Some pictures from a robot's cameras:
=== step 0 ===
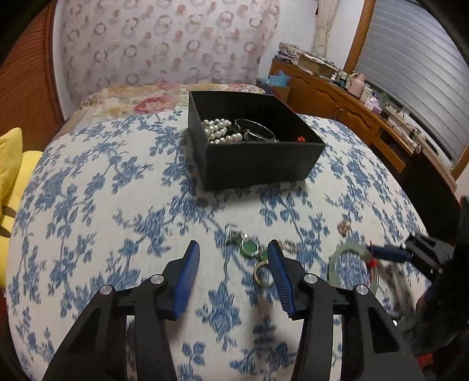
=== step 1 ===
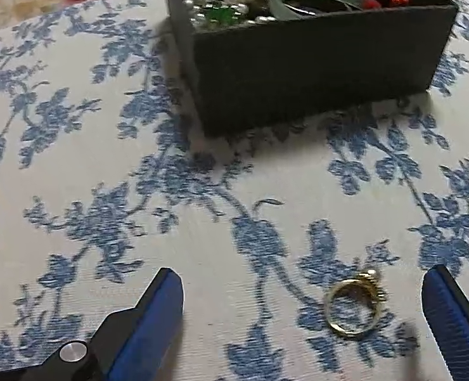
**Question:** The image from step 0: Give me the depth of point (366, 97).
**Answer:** Approximately 1040 mm.

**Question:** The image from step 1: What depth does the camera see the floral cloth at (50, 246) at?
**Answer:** Approximately 151 mm.

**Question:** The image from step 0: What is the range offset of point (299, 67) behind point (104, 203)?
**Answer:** Approximately 1250 mm.

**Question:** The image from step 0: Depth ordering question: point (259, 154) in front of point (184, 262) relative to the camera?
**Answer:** No.

